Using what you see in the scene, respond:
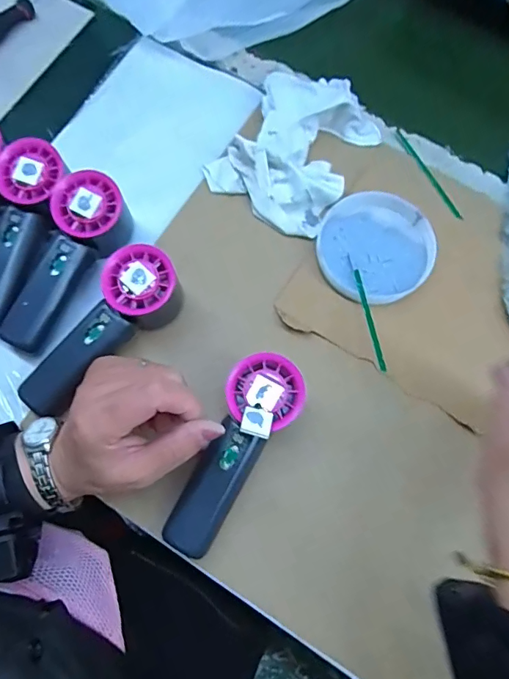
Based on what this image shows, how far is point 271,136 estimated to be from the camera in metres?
0.446

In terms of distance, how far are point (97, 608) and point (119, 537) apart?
0.220 ft

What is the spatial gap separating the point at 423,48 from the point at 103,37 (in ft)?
1.159

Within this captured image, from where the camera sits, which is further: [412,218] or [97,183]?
[412,218]

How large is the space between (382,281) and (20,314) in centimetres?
30.7

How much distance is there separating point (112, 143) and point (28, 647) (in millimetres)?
424

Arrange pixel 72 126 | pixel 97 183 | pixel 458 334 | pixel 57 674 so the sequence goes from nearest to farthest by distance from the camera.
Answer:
pixel 57 674 → pixel 97 183 → pixel 458 334 → pixel 72 126

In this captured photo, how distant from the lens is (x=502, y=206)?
45.3 cm

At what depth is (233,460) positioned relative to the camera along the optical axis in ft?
1.115

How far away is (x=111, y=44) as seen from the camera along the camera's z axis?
499 mm

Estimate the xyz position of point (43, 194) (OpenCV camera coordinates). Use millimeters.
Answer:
(-173, -118, 383)

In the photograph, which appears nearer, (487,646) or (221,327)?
(487,646)

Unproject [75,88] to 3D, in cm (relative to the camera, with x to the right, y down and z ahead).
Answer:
(-18.1, -25.2, 48.1)

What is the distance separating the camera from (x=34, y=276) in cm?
38.0

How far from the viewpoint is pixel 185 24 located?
483 millimetres

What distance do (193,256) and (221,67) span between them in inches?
7.71

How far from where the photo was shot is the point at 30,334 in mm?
370

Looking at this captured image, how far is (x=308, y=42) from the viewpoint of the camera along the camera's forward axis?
526 millimetres

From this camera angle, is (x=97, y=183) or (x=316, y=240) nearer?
(x=97, y=183)

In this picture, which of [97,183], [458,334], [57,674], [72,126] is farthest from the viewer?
[72,126]

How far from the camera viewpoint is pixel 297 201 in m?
0.430

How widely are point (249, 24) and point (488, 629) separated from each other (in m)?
0.565

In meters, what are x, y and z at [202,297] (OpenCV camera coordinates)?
(-0.056, -0.044, 0.501)
